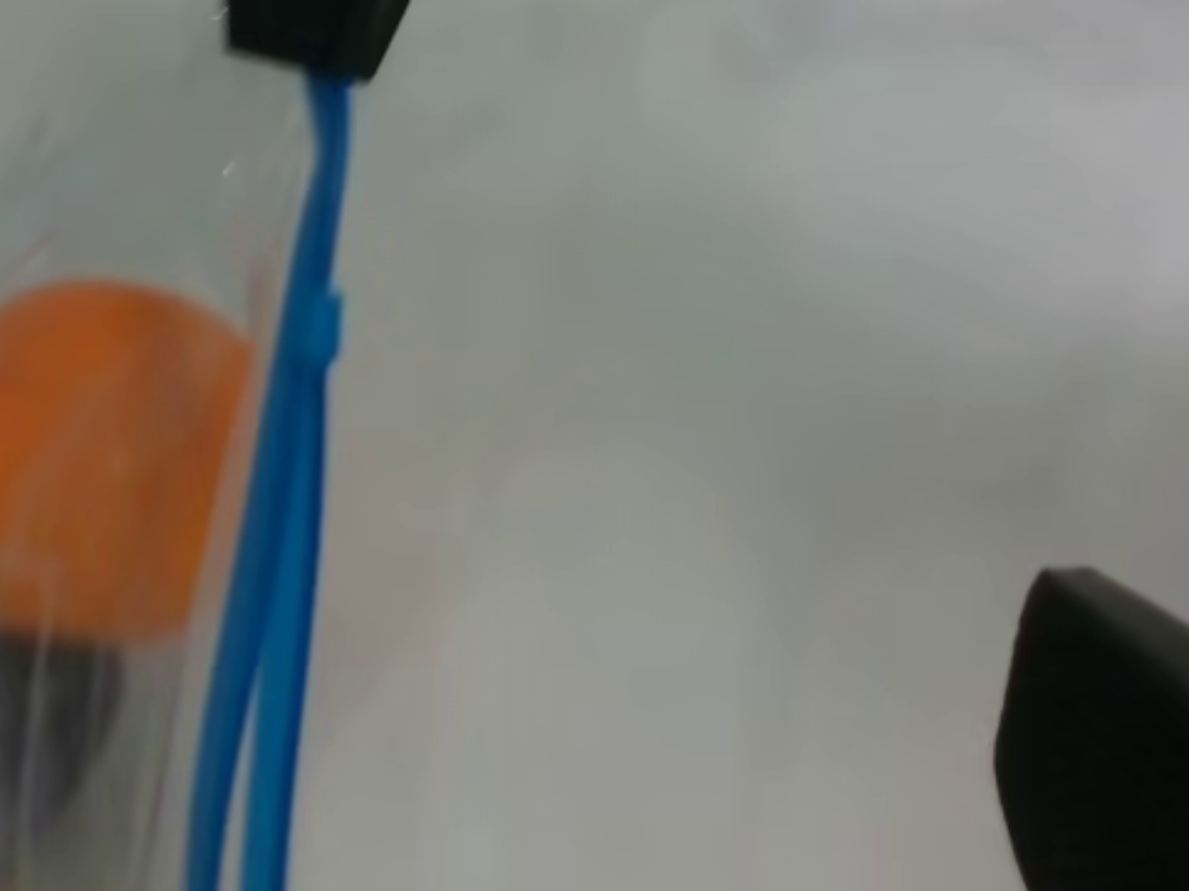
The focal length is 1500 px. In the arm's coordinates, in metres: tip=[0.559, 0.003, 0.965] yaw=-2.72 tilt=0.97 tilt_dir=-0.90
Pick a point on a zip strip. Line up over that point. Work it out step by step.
Zip strip: at (286, 535)
Spot straight below the gripper: below the picture
Error right in the picture ≈ -0.118 m
Error up in the picture ≈ 0.109 m
Picture right, in the arm's axes = (cos(yaw), sin(yaw)) = (cos(-2.72), sin(-2.72)) = (-0.912, -0.409)
Picture up, in the arm's axes = (-sin(yaw), cos(yaw)) = (0.409, -0.912)
Move = error right × picture right + error up × picture up = -0.118 × (-0.912, -0.409) + 0.109 × (0.409, -0.912) = (0.152, -0.051) m
Goal = tip + move = (0.559, 0.003) + (0.152, -0.051) = (0.711, -0.048) m
Length of the move = √(0.152² + (-0.051)²) = 0.160 m
Already lined up (within 0.02 m)? 0.160 ≥ 0.02, so no
